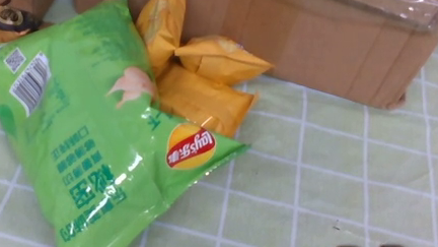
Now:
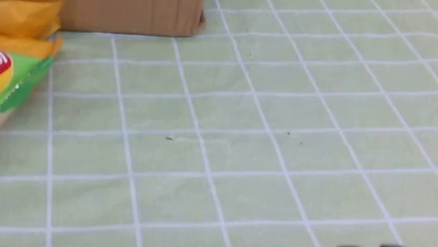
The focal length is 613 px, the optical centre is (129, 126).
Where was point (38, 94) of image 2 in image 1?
hidden
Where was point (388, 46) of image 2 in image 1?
out of view
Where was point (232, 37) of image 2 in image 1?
[427, 119]
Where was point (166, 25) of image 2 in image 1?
[363, 95]
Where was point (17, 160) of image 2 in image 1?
[194, 212]
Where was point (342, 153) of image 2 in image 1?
out of view
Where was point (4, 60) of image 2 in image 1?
[209, 141]
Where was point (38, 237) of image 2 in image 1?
out of view
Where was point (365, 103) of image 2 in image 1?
out of view
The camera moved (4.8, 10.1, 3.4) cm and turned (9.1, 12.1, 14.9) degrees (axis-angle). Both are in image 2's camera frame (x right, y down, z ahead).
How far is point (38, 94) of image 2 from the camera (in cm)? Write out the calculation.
In image 1: hidden, so can't triangulate
Estimated depth ≈ 42.5 cm
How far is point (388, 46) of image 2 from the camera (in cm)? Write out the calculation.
In image 1: out of view, so can't triangulate
Estimated depth ≈ 51.0 cm
